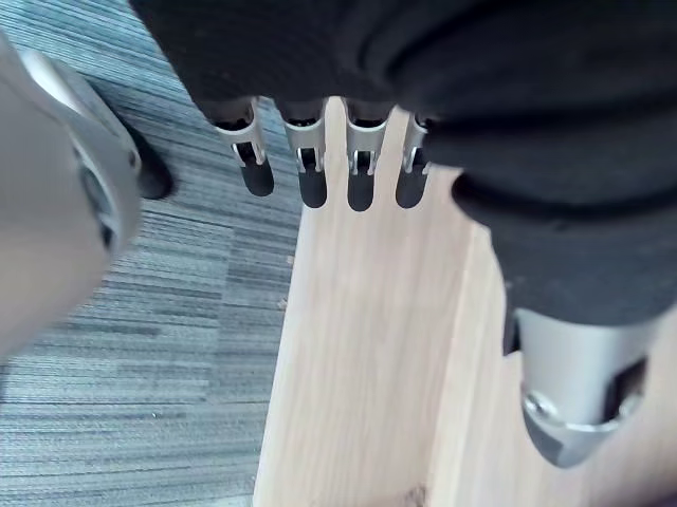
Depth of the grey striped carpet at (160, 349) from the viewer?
Depth: 0.542 m.

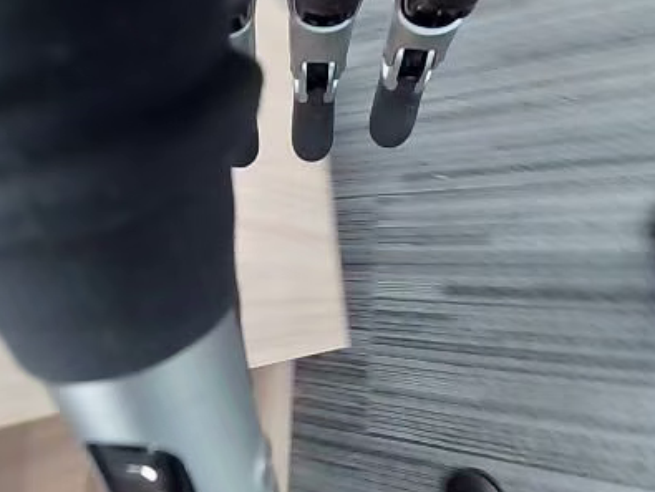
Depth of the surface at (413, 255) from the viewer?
Depth: 0.690 m.

